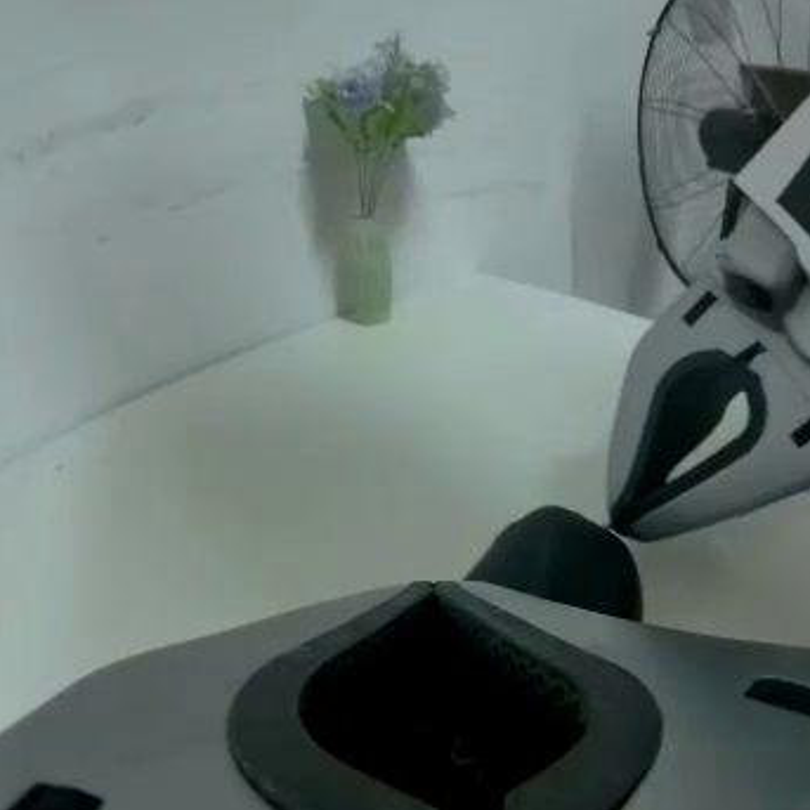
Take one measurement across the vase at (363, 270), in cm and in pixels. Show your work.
Real span: about 12.3 cm
Endpoints: (363, 218), (363, 324)
Span in pixels = 324 - 218 = 106 px
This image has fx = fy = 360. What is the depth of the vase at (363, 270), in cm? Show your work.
Depth = focal length * real span / span in pixels = 360 * 12.3 / 106 = 41.8 cm
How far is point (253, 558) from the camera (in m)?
0.186
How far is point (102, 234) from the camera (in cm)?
26.2
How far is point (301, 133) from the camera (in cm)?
33.5
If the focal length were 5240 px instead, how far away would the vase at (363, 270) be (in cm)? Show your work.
Depth = focal length * real span / span in pixels = 5240 * 12.3 / 106 = 608.0 cm
